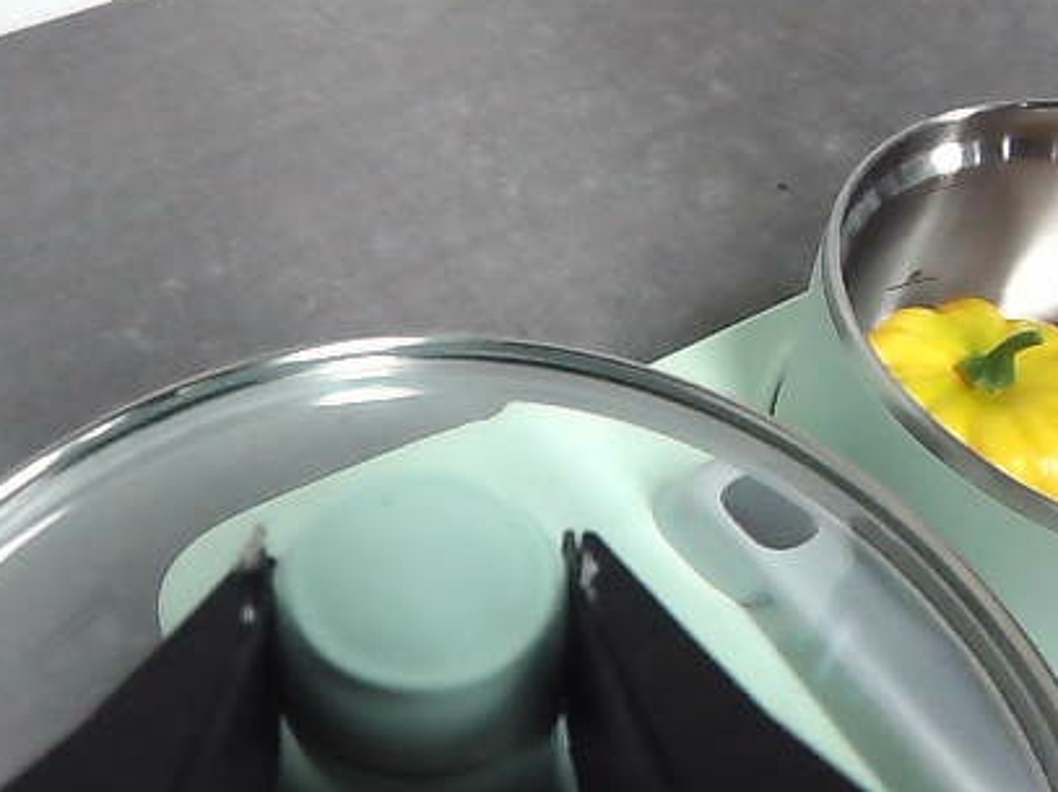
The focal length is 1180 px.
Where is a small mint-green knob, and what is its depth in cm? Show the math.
Pixel: (422, 585)
Edges: (419, 479), (419, 772)
Size in the image = 772 - 479 = 293 px
Actual size ≈ 2.8 cm
Depth = focal length * actual size / size in the image = 1180 * 2.8 / 293 = 11.3 cm
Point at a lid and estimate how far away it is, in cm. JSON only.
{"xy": [503, 447], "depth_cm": 18.8}
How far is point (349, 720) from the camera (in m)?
0.104
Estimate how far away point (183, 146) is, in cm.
55.5
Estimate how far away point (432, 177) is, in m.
0.541
